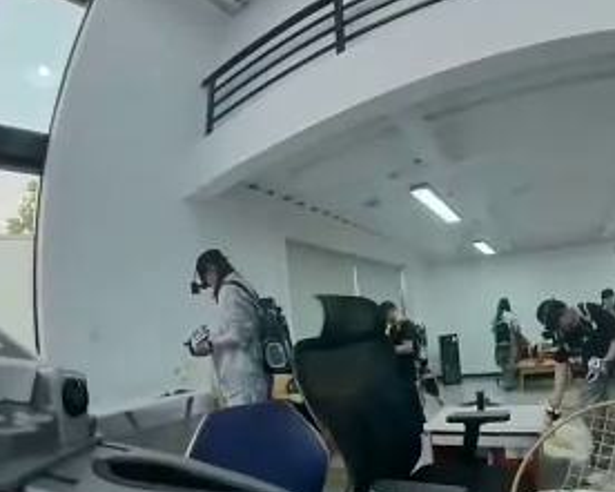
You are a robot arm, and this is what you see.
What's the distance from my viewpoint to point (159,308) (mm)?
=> Estimated at 2750 mm.
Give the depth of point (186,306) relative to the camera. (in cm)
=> Its depth is about 294.2 cm.
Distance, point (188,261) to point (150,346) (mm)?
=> About 801 mm, straight-line.
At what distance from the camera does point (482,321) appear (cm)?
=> 476.4 cm or so.
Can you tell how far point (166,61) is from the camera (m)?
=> Maybe 3.183 m.
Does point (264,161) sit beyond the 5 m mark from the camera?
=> nope
